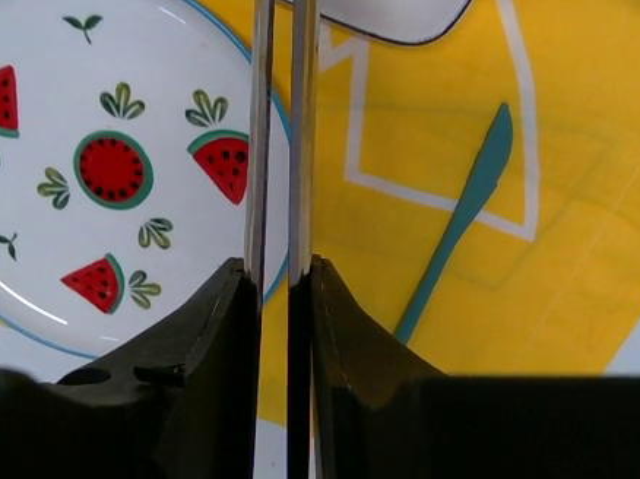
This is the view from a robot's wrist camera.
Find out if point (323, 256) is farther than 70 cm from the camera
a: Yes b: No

b: No

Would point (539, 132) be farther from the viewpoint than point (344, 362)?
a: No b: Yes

b: Yes

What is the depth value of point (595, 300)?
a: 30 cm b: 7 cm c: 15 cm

a: 30 cm

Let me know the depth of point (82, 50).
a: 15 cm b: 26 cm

b: 26 cm

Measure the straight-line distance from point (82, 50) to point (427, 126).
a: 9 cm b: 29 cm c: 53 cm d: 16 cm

d: 16 cm

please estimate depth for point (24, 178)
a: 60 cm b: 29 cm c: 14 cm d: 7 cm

b: 29 cm

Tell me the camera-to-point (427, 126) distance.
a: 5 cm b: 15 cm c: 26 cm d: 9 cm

c: 26 cm

